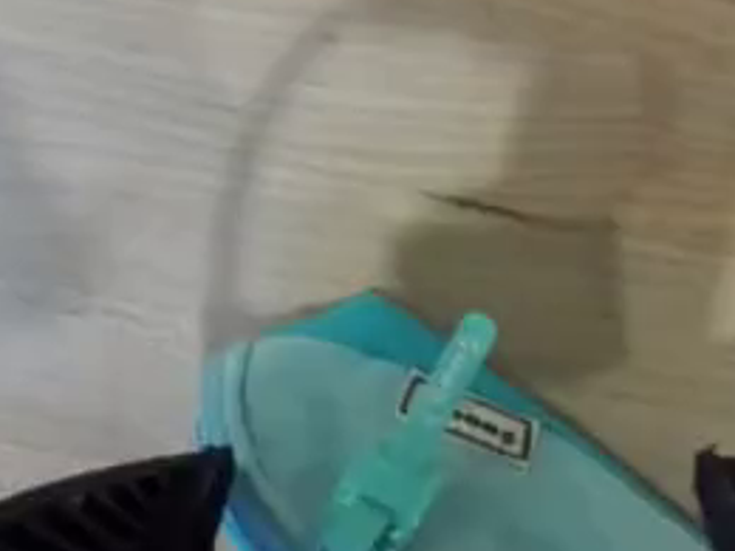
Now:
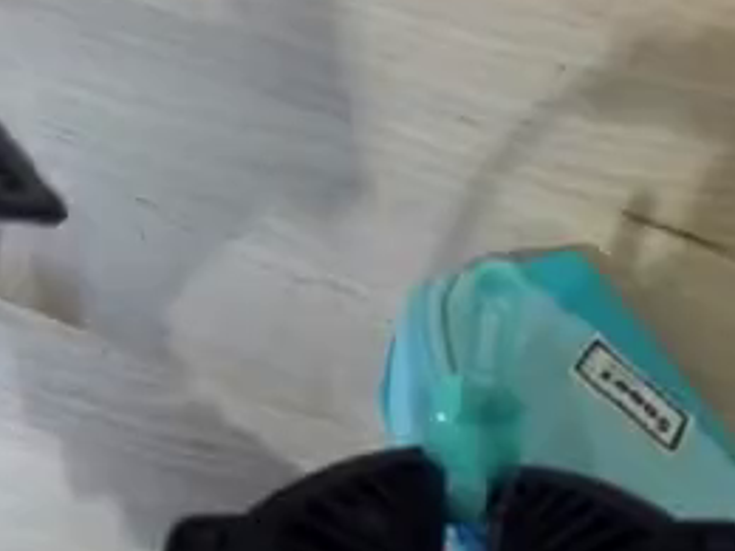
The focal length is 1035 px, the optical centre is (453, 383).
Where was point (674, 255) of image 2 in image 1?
[483, 236]
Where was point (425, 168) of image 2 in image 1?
[194, 168]
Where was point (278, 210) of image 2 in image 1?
[32, 236]
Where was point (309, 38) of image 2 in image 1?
[34, 33]
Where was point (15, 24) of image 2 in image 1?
out of view
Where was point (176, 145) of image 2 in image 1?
out of view
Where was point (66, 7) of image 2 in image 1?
out of view
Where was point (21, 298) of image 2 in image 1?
out of view
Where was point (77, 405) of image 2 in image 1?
out of view
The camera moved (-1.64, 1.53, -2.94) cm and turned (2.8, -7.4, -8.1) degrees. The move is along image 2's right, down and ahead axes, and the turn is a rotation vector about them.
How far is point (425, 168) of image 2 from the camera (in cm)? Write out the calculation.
Match in image 1: (194, 168)
Lens distortion: small
With the camera's turn undone = (194, 168) rotated by (-2.8, 7.4, 8.1) degrees = (362, 200)
Parallax in x = 362 - 425 = -63 px
Pixels from centre = 362 - 453 = -91 px
Depth = (focal length · move right - pixels from centre · move ahead) / parallax = (1035 · (-1.64) - (-91) · (-2.94)) / (-63) = (-1697.4 - 267.54) / (-63) = -1964.94 / (-63) = 31.2 cm
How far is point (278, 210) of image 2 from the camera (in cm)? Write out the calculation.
Match in image 1: (32, 236)
Lens distortion: small
With the camera's turn undone = (32, 236) rotated by (-2.8, 7.4, 8.1) degrees = (202, 246)
Parallax in x = 202 - 278 = -76 px
Pixels from centre = 202 - 453 = -251 px
Depth = (focal length · move right - pixels from centre · move ahead) / parallax = (1035 · (-1.64) - (-251) · (-2.94)) / (-76) = (-1697.4 - 737.94) / (-76) = -2435.34 / (-76) = 32.0 cm
